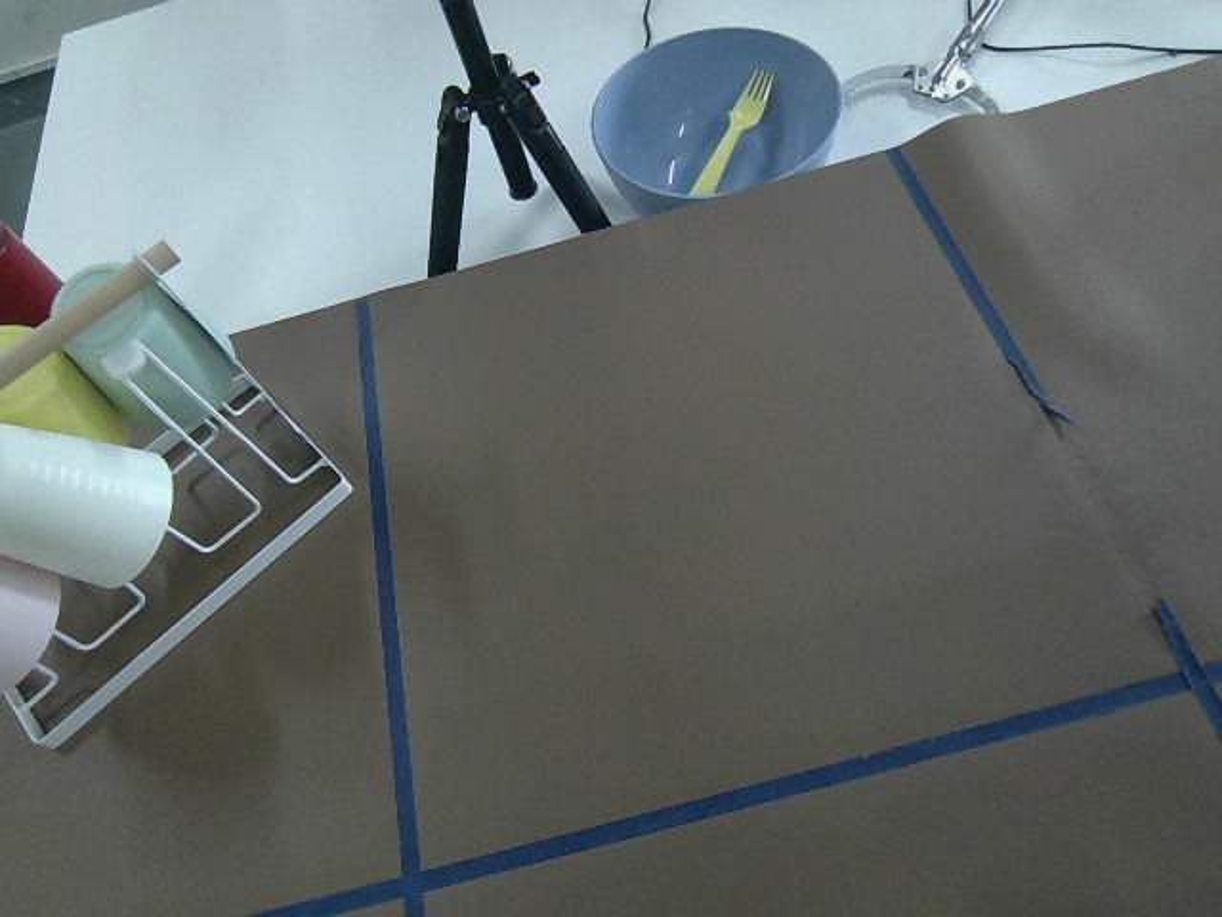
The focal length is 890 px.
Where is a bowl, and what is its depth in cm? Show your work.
Position in the image: (663, 106)
Edges: (594, 144), (838, 78)
Size in the image = sqrt((838 - 594)^2 + (144 - 78)^2) = 253 px
Actual size: about 19.7 cm
Depth = focal length * actual size / size in the image = 890 * 19.7 / 253 = 69.3 cm
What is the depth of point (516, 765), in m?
0.46
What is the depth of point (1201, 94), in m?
0.61
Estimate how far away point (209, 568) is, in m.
0.55
